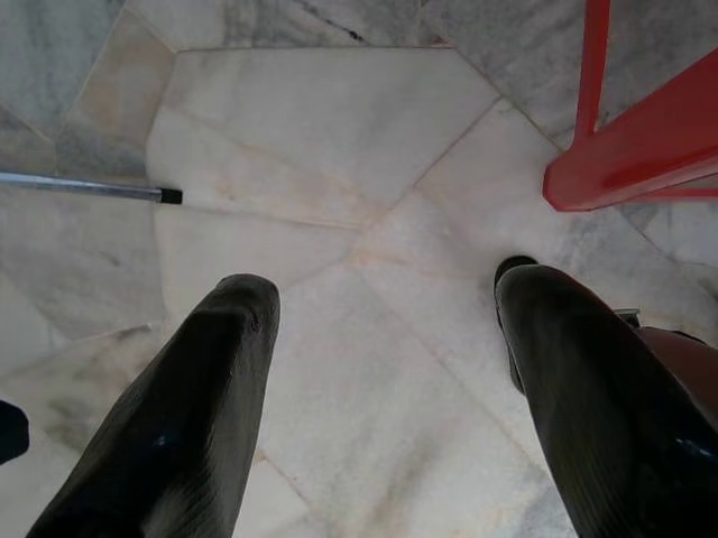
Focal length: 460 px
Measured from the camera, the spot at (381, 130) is 0.639 m away.
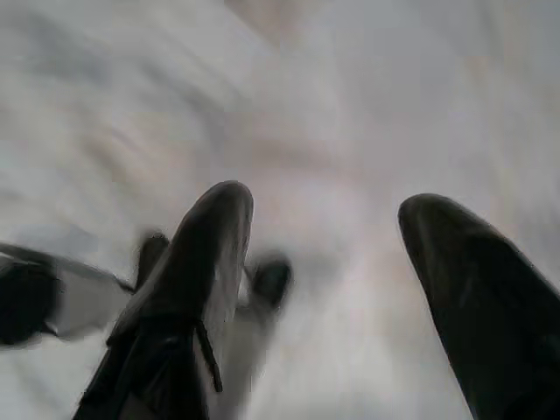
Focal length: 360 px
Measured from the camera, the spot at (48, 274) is 0.337 m away.
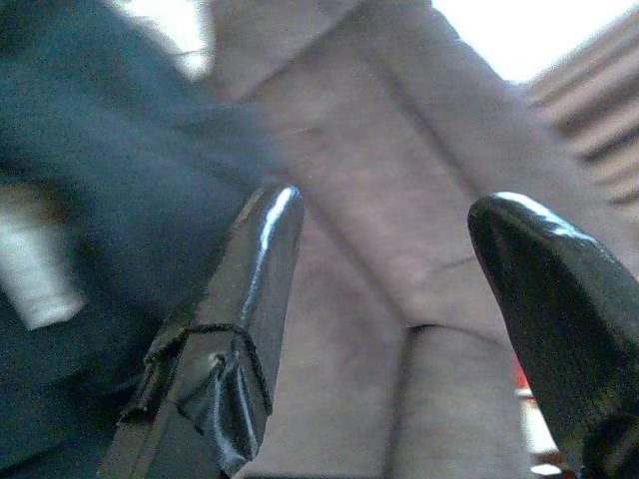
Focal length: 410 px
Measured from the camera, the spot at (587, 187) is 0.898 m away.
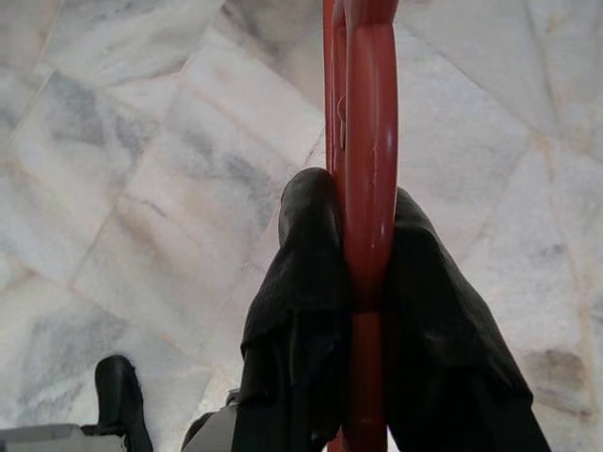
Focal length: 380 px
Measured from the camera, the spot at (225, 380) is 0.638 m away.
